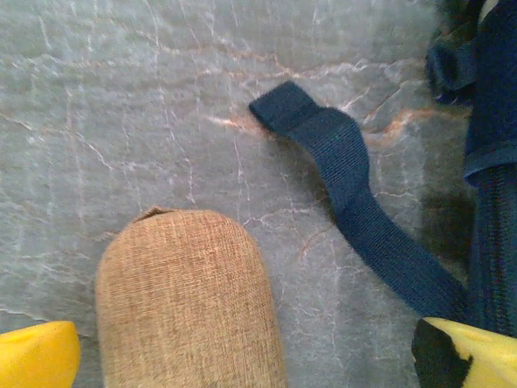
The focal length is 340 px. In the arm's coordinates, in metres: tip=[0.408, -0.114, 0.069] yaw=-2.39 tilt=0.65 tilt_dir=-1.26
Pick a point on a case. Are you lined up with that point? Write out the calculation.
Case: at (186, 315)
Spot straight below the gripper: (227, 325)
Offset right in the picture: about -0.013 m
Offset up in the picture: about 0.004 m
Picture right, in the arm's axes = (cos(yaw), sin(yaw)) = (cos(-2.39), sin(-2.39)) = (-0.731, -0.683)
Picture up, in the arm's axes = (-sin(yaw), cos(yaw)) = (0.683, -0.731)
Move = offset right * picture right + offset up * picture up = -0.013 * (-0.731, -0.683) + 0.004 * (0.683, -0.731) = (0.012, 0.006) m
Goal = tip + move = (0.408, -0.114) + (0.012, 0.006) = (0.420, -0.108) m
Length of the move = sqrt(0.012^2 + 0.006^2) = 0.013 m
Lined up (within 0.02 m)? 0.013 < 0.02, so yes
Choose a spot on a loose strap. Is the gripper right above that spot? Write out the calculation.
Loose strap: at (356, 218)
Spot straight below the gripper: (227, 325)
Offset right in the picture: about 0.071 m
Offset up in the picture: about 0.038 m
Picture right, in the arm's axes = (cos(yaw), sin(yaw)) = (cos(-2.39), sin(-2.39)) = (-0.731, -0.683)
Picture up, in the arm's axes = (-sin(yaw), cos(yaw)) = (0.683, -0.731)
Move = offset right * picture right + offset up * picture up = 0.071 * (-0.731, -0.683) + 0.038 * (0.683, -0.731) = (-0.026, -0.076) m
Goal = tip + move = (0.408, -0.114) + (-0.026, -0.076) = (0.382, -0.190) m
Length of the move = sqrt((-0.026)^2 + (-0.076)^2) = 0.080 m
Lined up (within 0.02 m)? 0.080 >= 0.02, so no
